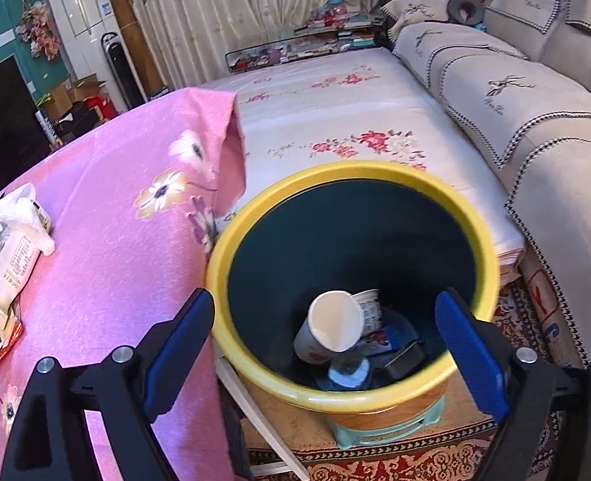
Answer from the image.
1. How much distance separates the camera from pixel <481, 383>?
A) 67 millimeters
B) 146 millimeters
A
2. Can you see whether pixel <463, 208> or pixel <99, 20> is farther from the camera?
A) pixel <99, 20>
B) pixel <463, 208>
A
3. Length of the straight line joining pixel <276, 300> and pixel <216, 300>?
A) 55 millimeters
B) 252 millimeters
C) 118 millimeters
C
